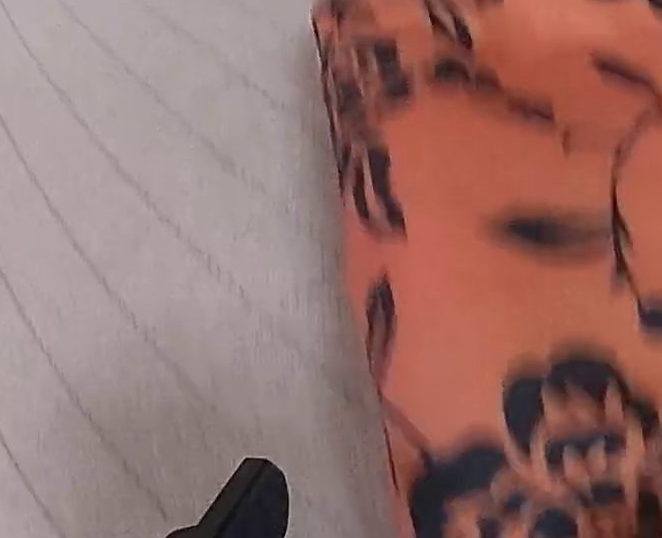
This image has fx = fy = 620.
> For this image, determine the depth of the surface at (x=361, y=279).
159 millimeters.
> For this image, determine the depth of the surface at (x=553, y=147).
161 millimeters.
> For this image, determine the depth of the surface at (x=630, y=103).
173 millimeters.
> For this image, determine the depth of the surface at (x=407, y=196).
157 millimeters.
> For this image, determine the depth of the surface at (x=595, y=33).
205 millimeters.
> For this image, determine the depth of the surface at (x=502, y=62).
201 millimeters.
